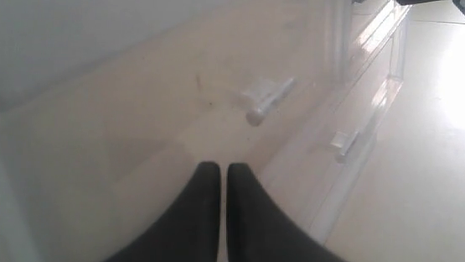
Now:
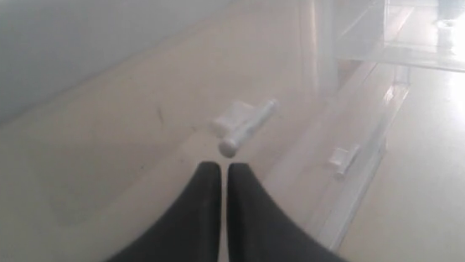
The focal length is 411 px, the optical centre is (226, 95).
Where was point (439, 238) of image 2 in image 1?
[427, 226]
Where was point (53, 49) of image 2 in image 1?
[128, 7]
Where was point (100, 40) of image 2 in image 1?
[163, 3]
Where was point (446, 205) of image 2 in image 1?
[435, 196]
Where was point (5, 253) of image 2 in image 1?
[66, 191]
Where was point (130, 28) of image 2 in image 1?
out of view
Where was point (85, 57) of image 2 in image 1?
[150, 17]
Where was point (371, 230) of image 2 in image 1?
[363, 217]
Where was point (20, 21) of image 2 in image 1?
out of view
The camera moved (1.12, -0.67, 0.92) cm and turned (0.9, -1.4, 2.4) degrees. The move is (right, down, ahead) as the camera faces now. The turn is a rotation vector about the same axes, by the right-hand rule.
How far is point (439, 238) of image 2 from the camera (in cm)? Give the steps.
Same point in image 1: (427, 226)
Lens distortion: small
Without the rotation = (427, 226) rotated by (-0.9, 1.4, -2.4) degrees = (446, 226)
Shift in y = 226 − 238 = -12 px
Pixels from centre = 226 − 95 = 131 px
Depth = (focal length × move down − pixels from centre × move ahead) ÷ shift = (411 × (-0.67) − 131 × 0.92) ÷ (-12) = (-275.37 − 120.52) ÷ (-12) = -395.89 ÷ (-12) = 33.0 cm
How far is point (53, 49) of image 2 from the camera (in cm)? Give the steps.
Same point in image 1: (128, 7)
Lens distortion: small
Without the rotation = (128, 7) rotated by (-0.9, 1.4, -2.4) degrees = (135, 18)
Shift in x = 135 − 53 = 82 px
Pixels from centre = 135 − 226 = -91 px
Depth = (focal length × move right − pixels from centre × move ahead) ÷ shift = (411 × 1.12 − (-91) × 0.92) ÷ 82 = (460.32 − (-83.72)) ÷ 82 = 544.04 ÷ 82 = 6.6 cm
